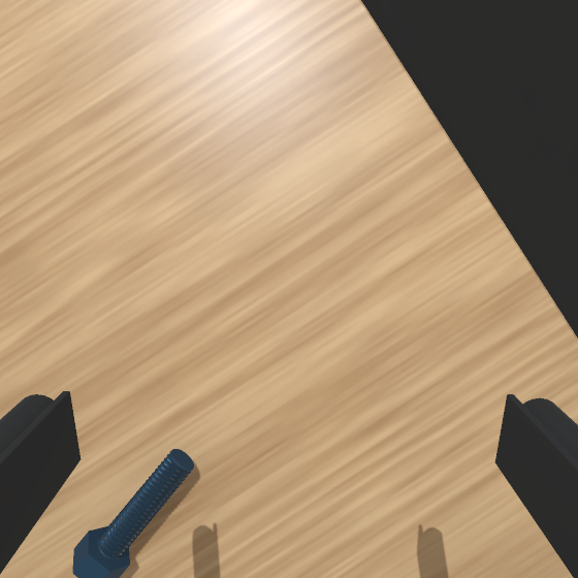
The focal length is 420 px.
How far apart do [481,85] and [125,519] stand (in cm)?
74.7

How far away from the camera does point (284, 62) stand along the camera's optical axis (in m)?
0.237

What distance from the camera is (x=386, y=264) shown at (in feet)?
0.785

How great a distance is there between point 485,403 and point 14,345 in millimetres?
268

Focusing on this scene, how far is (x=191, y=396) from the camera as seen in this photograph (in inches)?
9.43

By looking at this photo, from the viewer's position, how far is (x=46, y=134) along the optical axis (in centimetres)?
23.7

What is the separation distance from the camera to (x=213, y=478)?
0.240m

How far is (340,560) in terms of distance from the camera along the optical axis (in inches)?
9.50

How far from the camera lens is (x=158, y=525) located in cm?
24.0

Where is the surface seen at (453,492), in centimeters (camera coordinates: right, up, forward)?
(9.4, -11.6, 24.1)

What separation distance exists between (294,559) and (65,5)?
0.338m

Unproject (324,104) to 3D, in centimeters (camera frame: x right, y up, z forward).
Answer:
(2.0, 10.4, 23.8)

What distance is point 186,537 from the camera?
0.789 feet

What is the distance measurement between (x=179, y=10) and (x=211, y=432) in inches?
9.36
